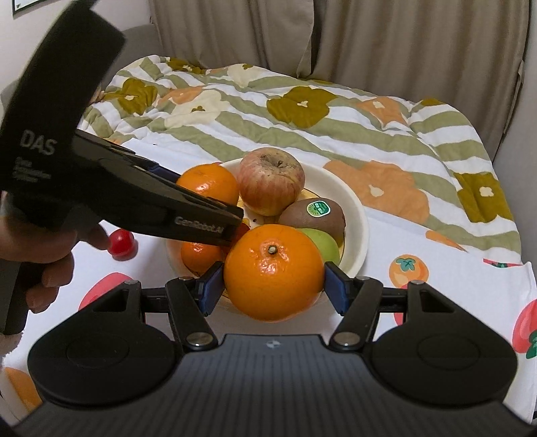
the green apple z-depth = 7 inches
distance from camera to the bowl = 11 inches
the orange at [275, 267] physical width = 2 inches
camera-nearest of the orange at [275, 267] and the red fruit at [124, 246] = the orange
Euclidean distance the green apple at [329, 249] to the red fruit at [124, 246] = 8 inches
